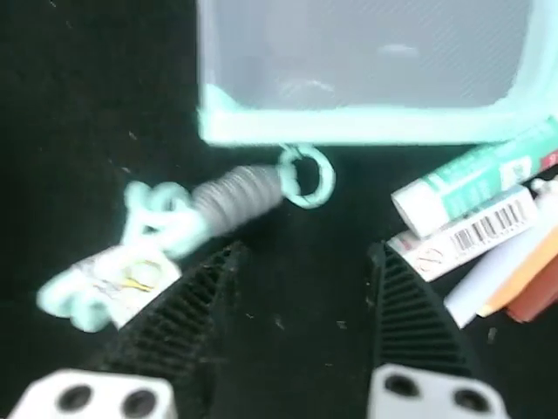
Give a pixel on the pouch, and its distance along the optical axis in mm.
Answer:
[357, 61], 155 mm

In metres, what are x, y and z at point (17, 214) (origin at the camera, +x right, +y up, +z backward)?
(-0.113, -0.004, -0.173)

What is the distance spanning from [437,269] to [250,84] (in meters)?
0.11

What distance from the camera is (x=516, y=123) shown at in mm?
157

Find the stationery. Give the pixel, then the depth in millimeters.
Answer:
(462, 231), 159 millimeters

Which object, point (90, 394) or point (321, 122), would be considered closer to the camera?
point (90, 394)

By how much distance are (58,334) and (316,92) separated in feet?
0.54

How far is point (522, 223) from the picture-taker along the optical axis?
0.16 metres

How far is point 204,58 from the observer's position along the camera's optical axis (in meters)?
0.15

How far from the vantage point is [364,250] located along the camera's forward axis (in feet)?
0.58

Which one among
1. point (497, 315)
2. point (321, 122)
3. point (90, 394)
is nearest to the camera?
point (90, 394)

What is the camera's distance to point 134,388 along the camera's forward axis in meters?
0.07

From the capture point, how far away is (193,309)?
0.10 metres

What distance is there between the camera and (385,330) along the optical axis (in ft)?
0.31

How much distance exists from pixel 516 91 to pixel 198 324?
0.15m

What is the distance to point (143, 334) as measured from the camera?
0.09 m

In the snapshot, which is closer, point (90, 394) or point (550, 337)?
point (90, 394)

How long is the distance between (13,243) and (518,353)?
240 millimetres

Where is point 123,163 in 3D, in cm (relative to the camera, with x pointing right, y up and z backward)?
(-6.4, 1.7, -16.7)
